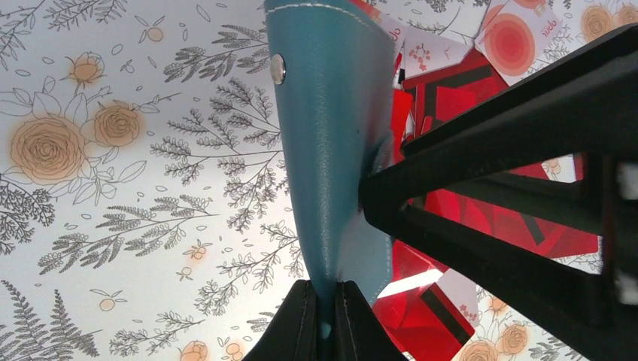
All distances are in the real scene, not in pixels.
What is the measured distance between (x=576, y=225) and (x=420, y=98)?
166 mm

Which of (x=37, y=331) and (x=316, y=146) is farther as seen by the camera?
(x=37, y=331)

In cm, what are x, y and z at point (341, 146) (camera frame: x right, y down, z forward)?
(0.5, -0.8, 8.0)

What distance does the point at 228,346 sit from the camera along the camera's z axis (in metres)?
0.227

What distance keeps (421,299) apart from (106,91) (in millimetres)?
272

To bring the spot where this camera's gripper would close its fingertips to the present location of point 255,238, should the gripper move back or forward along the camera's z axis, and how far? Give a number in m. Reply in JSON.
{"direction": "forward", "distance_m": 0.136}

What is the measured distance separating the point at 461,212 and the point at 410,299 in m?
0.081

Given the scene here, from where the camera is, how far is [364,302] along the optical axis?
0.248ft

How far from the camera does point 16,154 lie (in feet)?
0.640

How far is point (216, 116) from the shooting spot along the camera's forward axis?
22.3 cm

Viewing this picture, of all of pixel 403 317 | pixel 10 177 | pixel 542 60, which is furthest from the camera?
pixel 542 60

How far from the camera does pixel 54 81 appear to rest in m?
0.200

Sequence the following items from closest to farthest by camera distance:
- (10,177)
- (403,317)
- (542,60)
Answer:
(10,177) → (403,317) → (542,60)

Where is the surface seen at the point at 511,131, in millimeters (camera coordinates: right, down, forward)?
(39, -10, 66)

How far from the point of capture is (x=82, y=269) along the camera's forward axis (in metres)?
0.205

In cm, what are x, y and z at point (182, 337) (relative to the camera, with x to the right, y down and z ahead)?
(-9.4, 10.7, 22.0)

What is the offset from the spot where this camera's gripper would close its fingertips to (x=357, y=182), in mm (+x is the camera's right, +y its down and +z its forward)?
(10, -34, 4)

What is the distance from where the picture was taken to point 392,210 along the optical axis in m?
0.099

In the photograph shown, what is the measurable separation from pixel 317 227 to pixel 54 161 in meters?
0.205

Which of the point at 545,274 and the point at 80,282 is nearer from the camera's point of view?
the point at 545,274

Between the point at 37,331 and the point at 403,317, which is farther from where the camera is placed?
the point at 403,317

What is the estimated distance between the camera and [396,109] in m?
0.251

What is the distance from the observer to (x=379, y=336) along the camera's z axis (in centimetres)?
6.1

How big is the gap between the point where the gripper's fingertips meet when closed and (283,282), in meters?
0.149

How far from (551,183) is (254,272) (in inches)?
7.28

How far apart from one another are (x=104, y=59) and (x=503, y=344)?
381 millimetres

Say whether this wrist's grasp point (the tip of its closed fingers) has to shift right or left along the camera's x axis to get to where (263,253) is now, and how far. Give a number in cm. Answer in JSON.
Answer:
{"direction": "left", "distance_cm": 4.2}
